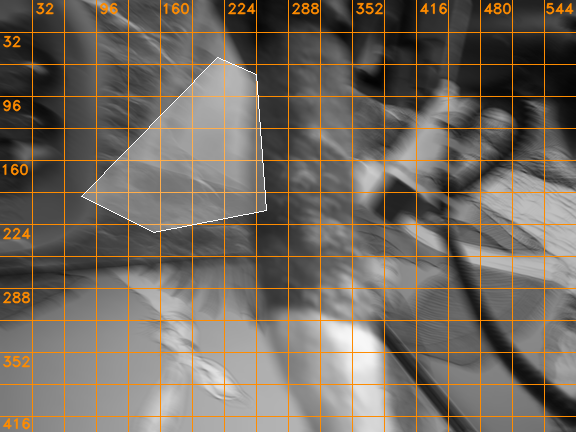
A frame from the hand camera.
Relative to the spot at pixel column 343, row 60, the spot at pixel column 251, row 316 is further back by 20.2 inches.
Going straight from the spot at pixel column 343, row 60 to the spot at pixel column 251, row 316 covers 22.9 inches.
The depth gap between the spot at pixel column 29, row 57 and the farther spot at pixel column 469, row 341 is 12.9 inches.
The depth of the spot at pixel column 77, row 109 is 10.1 inches.
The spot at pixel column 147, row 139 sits 14.9 inches from the camera.
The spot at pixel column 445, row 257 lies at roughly 24.5 inches from the camera.
